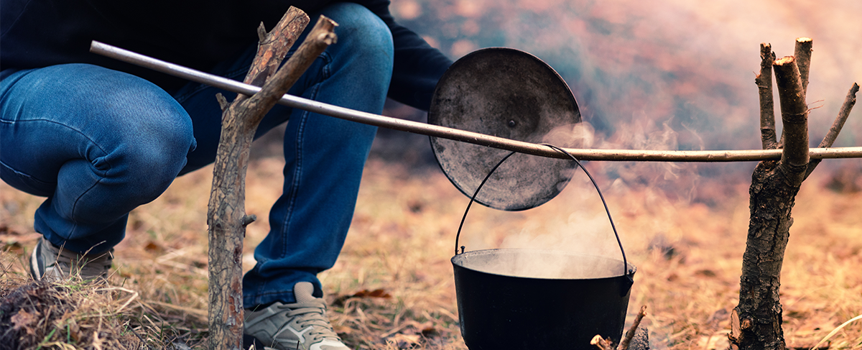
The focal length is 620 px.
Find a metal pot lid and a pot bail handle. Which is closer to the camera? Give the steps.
Metal pot lid: at (504, 115), depth ≈ 108.4 cm
Pot bail handle: at (591, 180), depth ≈ 88.2 cm
Compare the depths: 88.2 < 108.4
Answer: pot bail handle
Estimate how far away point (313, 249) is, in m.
1.029
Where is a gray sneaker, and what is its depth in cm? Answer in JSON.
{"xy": [67, 263], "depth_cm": 101.0}
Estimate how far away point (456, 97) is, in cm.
107.3
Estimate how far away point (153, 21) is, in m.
0.955
